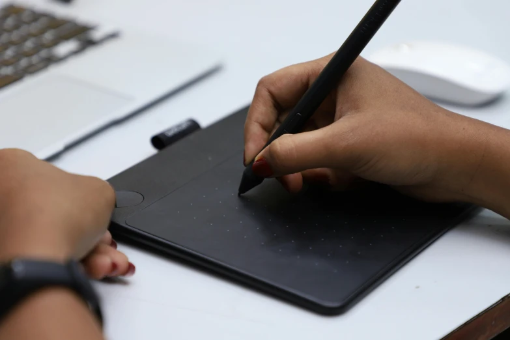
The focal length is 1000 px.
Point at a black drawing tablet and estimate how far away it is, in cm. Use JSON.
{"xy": [274, 223], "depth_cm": 56.9}
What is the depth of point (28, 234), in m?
0.503
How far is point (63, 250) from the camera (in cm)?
50.2
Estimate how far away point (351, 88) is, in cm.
59.7
